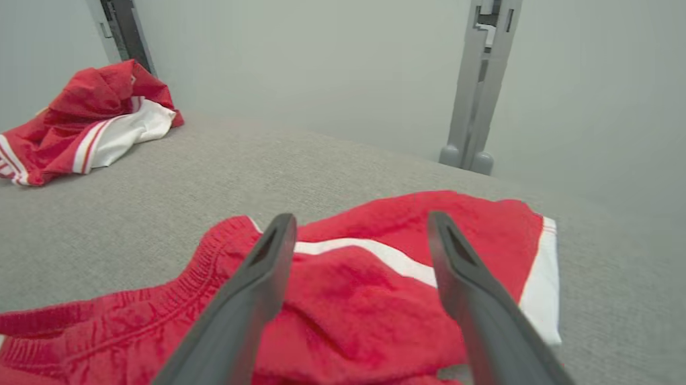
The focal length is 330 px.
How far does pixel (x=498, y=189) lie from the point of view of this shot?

The camera is 33.6cm from pixel (x=498, y=189).

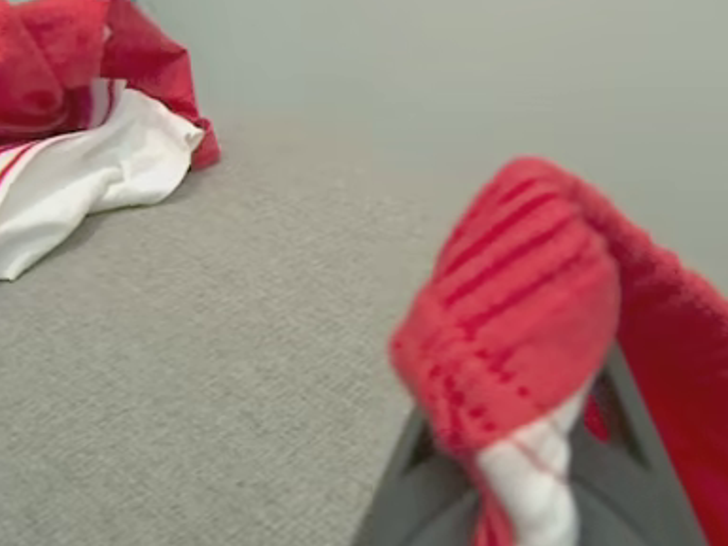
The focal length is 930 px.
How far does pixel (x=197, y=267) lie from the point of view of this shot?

The camera is 40.3cm from pixel (x=197, y=267).

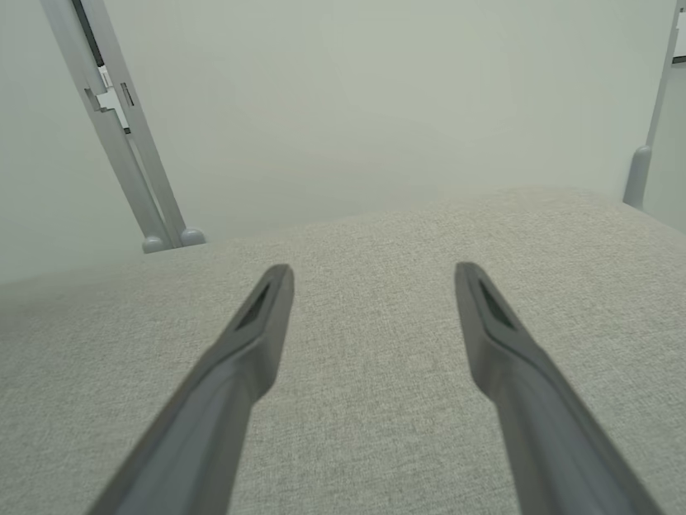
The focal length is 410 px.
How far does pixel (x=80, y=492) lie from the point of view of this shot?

The camera is 20.4cm from pixel (x=80, y=492).

